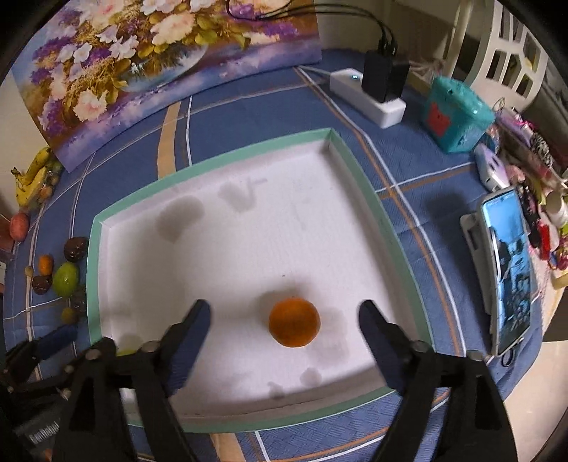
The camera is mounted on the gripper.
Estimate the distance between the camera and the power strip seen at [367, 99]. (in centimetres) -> 21.6 cm
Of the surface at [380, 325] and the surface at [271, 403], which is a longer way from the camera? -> the surface at [271, 403]
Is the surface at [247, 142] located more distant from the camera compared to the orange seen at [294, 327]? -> yes
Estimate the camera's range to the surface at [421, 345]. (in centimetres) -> 6.6 cm
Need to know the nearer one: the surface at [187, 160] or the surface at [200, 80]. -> the surface at [187, 160]
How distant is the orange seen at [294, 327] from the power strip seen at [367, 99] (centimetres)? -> 27.0 cm
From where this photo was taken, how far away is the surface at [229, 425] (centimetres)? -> 11.9 cm
